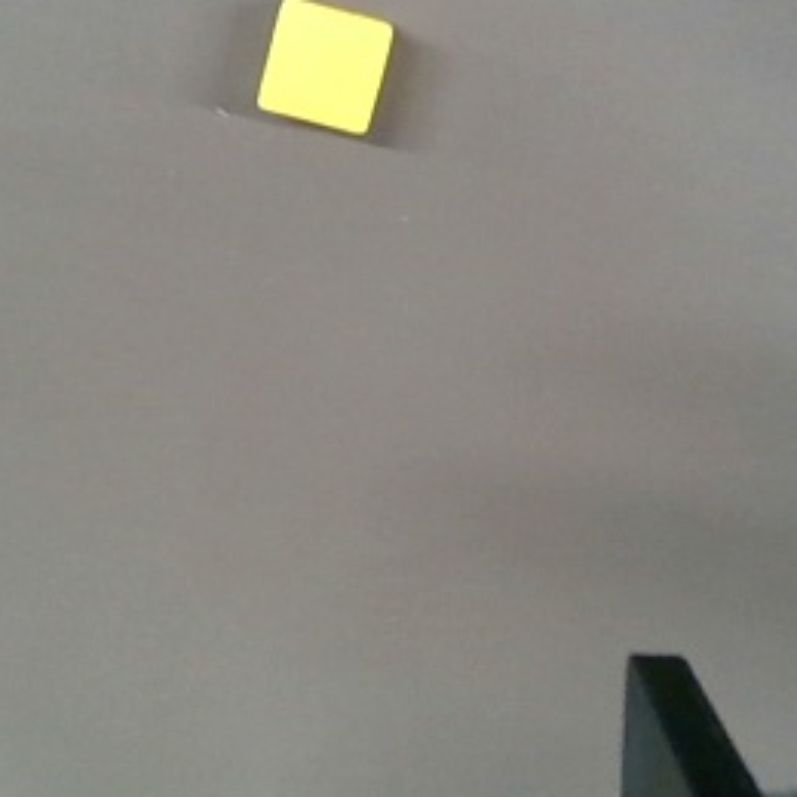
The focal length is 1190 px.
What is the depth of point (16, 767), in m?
0.650
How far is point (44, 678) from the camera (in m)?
0.638
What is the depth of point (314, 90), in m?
0.518
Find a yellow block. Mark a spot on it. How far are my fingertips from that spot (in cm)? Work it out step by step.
Where the fingertips would meet: pixel (288, 685), depth ≈ 16.4 cm
Yellow block: pixel (329, 50), depth ≈ 51.5 cm
Ahead = object depth − fingertip depth = 51.5 − 16.4 = 35.1 cm
Right of the fingertips ≈ -0.5 cm
Down from the fingertips ≈ -14.8 cm
Total distance = √(ahead² + right² + down²) = √(35.1² + (-0.5)² + (-14.8)²) = 38.1 cm
